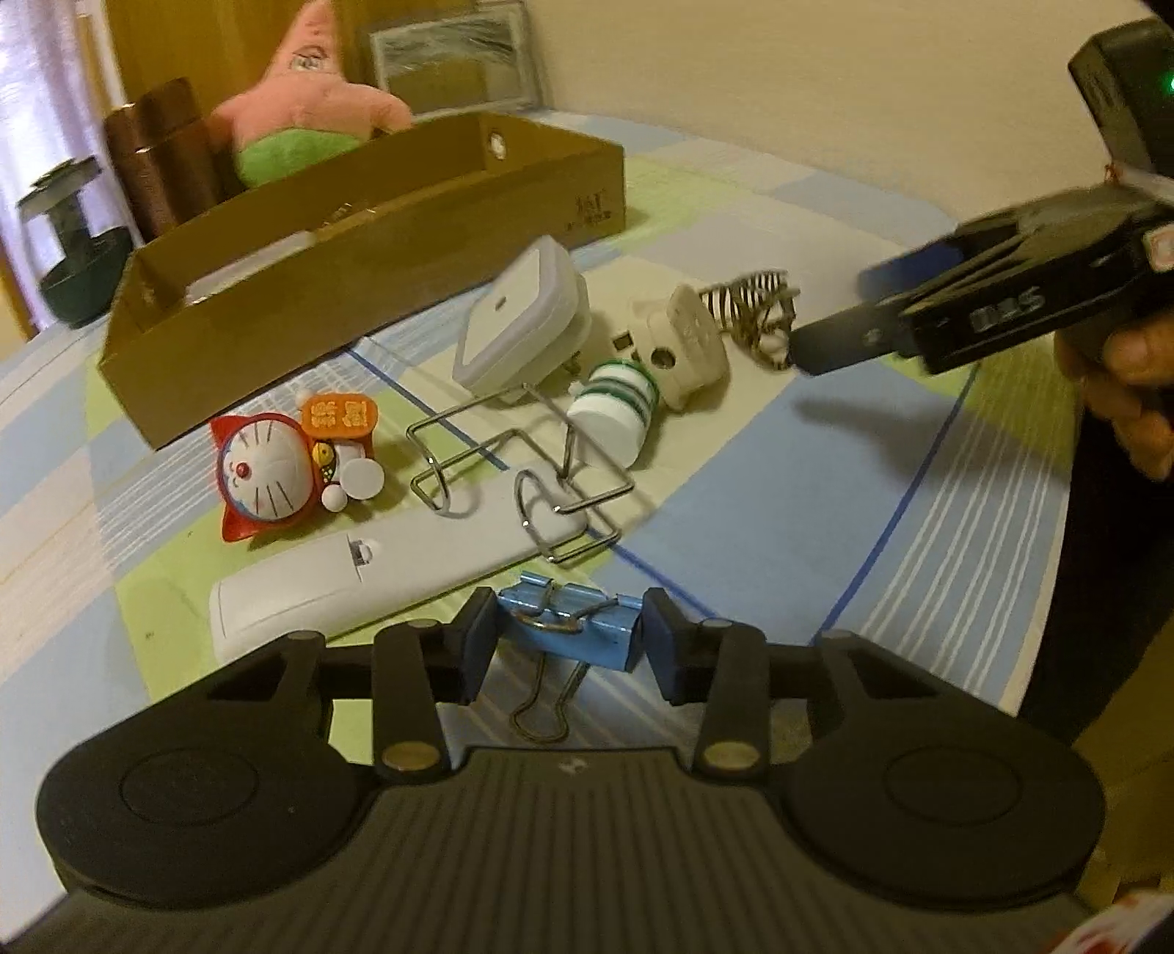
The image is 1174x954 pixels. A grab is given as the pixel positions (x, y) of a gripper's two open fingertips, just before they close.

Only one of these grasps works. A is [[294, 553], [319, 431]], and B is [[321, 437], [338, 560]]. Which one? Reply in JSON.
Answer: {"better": "A", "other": "slips"}

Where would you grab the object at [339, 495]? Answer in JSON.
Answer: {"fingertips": [[220, 507], [409, 458]]}

